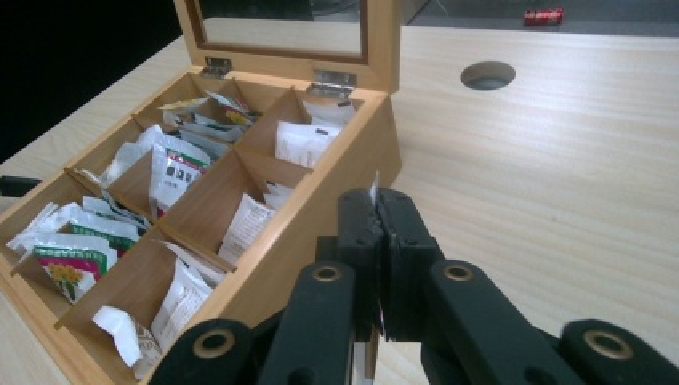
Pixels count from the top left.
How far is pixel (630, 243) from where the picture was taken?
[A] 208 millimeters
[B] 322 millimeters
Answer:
A
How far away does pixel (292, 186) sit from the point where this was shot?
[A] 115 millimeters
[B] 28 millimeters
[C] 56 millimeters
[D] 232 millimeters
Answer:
D
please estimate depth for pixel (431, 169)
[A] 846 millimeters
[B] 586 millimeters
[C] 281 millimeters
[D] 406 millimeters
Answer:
C
